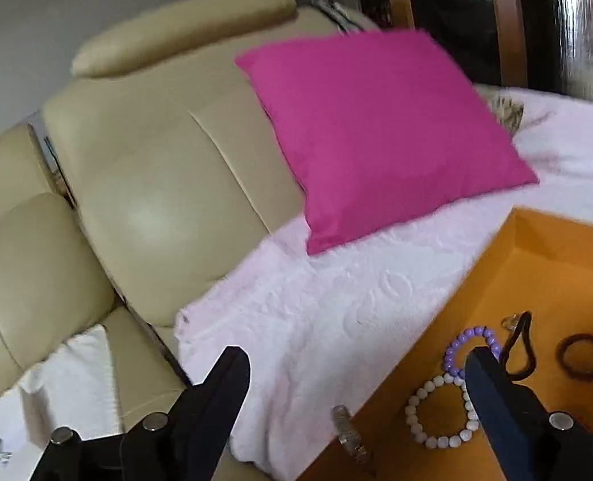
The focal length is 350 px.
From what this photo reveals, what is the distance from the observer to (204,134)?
531 millimetres

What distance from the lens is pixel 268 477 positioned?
28.7cm

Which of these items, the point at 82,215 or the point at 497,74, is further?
the point at 497,74

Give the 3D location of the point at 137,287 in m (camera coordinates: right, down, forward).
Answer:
(-0.247, 0.069, 0.494)

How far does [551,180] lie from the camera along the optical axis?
47.9cm

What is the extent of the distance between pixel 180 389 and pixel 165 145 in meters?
0.366

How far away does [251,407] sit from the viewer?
12.72 inches

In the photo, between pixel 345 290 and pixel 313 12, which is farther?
pixel 313 12

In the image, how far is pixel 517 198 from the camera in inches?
17.73

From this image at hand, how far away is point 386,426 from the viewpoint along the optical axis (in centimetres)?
24.4

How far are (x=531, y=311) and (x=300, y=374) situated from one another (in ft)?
0.784

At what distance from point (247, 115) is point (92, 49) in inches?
14.69

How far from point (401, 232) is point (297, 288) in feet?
0.530

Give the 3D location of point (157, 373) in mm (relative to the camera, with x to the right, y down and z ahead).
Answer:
(-199, 178, 430)

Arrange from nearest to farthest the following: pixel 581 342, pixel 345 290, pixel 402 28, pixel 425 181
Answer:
pixel 581 342 → pixel 345 290 → pixel 425 181 → pixel 402 28

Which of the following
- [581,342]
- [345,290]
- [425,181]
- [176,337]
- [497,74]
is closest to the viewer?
[581,342]

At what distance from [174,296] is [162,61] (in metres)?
0.451

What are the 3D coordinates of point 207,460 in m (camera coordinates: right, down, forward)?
(-0.024, 0.053, 0.071)

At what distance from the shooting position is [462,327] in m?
0.292

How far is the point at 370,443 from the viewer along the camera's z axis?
23.4cm

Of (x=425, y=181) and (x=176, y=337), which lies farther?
(x=176, y=337)

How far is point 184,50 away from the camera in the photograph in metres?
0.604

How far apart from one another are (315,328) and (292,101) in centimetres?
31.9
